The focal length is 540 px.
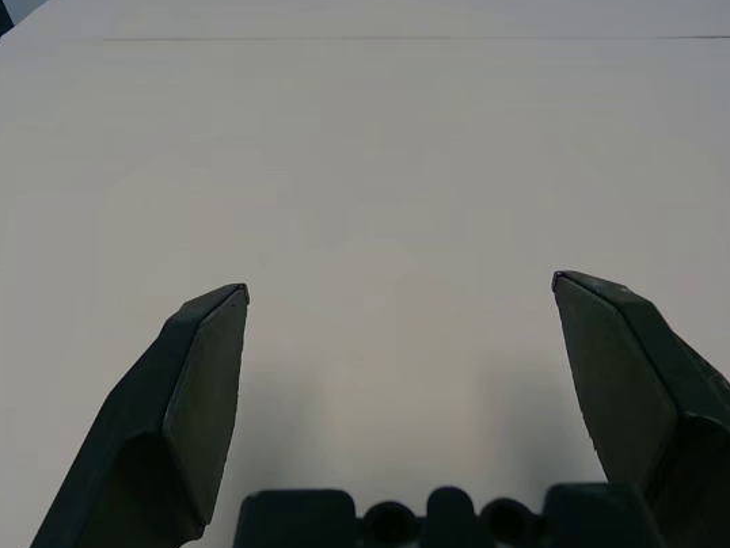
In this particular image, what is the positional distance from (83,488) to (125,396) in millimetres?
16

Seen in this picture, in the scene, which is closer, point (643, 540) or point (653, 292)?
point (643, 540)

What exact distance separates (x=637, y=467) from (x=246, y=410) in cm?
12.5

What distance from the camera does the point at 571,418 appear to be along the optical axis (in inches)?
6.85

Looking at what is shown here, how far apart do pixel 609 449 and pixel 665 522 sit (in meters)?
0.017

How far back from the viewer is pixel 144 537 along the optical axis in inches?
3.05

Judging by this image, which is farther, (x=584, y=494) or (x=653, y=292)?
(x=653, y=292)

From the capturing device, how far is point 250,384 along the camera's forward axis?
185 millimetres

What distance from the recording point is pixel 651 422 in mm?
82

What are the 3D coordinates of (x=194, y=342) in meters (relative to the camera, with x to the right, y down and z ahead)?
(-0.030, 0.012, 0.094)

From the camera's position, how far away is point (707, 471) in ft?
0.243

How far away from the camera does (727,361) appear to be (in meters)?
0.189

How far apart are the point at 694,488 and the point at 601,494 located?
23 millimetres

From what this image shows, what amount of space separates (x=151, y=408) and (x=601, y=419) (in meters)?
0.080

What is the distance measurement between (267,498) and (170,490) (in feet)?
0.080

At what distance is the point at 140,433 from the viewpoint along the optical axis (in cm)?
7.6

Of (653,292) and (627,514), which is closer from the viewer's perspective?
(627,514)

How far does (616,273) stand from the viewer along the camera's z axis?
221 mm

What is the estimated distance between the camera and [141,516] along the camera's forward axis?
0.077m

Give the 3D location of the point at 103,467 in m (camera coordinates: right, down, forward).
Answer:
(-0.034, 0.025, 0.070)

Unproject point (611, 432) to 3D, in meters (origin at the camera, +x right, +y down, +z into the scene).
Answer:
(0.045, 0.029, 0.097)
